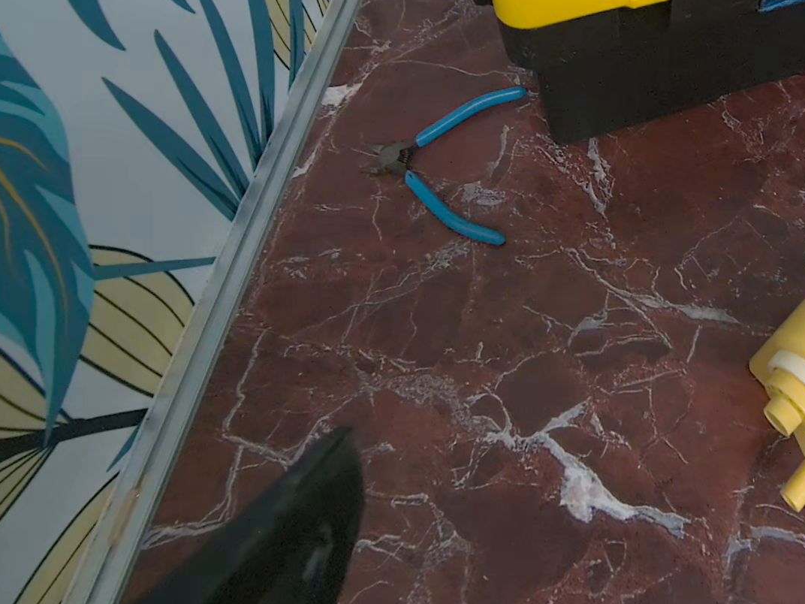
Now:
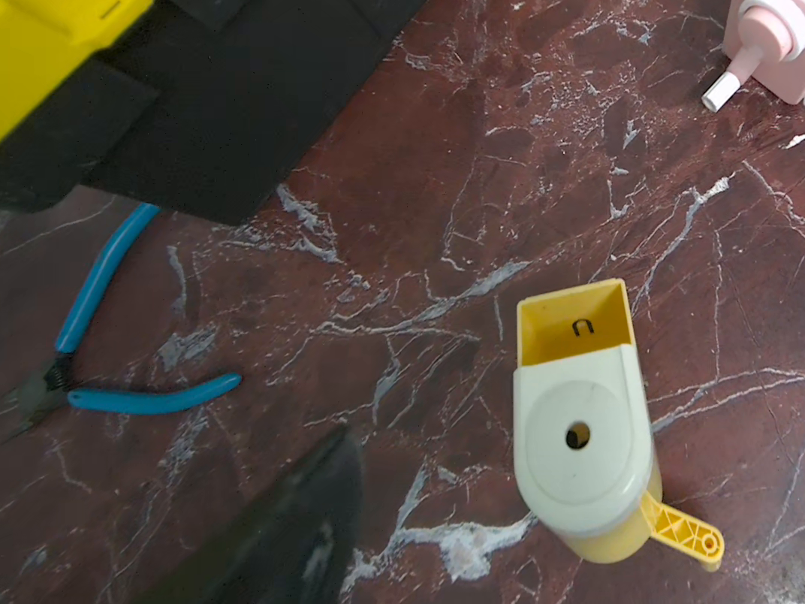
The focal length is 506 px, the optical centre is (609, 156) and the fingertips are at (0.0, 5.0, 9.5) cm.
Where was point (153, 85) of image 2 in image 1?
[621, 39]
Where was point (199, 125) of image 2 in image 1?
[607, 73]
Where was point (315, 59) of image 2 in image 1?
[682, 77]
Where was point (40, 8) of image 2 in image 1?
out of view
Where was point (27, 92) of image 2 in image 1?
[584, 7]
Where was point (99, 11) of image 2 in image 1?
out of view
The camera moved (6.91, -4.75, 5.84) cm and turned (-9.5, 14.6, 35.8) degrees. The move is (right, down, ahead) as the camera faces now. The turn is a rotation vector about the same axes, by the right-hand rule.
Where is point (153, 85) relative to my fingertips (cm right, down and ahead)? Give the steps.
Match in image 1: (621, 39)
Lens distortion: small
Without the rotation = (621, 39) rotated by (9.5, -14.6, -35.8) degrees = (389, 2)
Disparity in x = 389 - 153 = 236 px
Pixels from centre = 389 - 609 = -220 px
Depth = (focal length * move right - pixels from centre * move ahead) / disparity = (506 * 6.91 - (-220) * 5.84) / 236 = (3496.46 - (-1284.8)) / 236 = 4781.26 / 236 = 20.3 cm
Right of the camera ≈ -18.4 cm
Down from the camera ≈ -2.7 cm
From the fingertips = (right, down, depth) - fingertips = (-18.4, -2.7, 20.3) - (0.0, 5.0, 9.5) = (-18.4, -7.7, 10.8) cm
Would closing now pinch that exact spot? no
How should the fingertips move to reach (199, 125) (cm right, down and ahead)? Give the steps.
Match in image 1: (607, 73)
Lens distortion: small
Without the rotation = (607, 73) rotated by (9.5, -14.6, -35.8) degrees = (400, 43)
Disparity in x = 400 - 199 = 201 px
Pixels from centre = 400 - 609 = -209 px
Depth = (focal length * move right - pixels from centre * move ahead) / disparity = (506 * 6.91 - (-209) * 5.84) / 201 = (3496.46 - (-1220.56)) / 201 = 4717.02 / 201 = 23.5 cm
Right of the camera = (x - centre x) * depth / focal length = (199 - 609) * 23.5 / 506 = -19.0 cm
Down from the camera = (y - centre y) * depth / focal length = (125 - 156) * 23.5 / 506 = -1.4 cm
From the fingertips = (right, down, depth) - fingertips = (-19.0, -1.4, 23.5) - (0.0, 5.0, 9.5) = (-19.0, -6.4, 14.0) cm
Would closing now pinch that exact spot? no
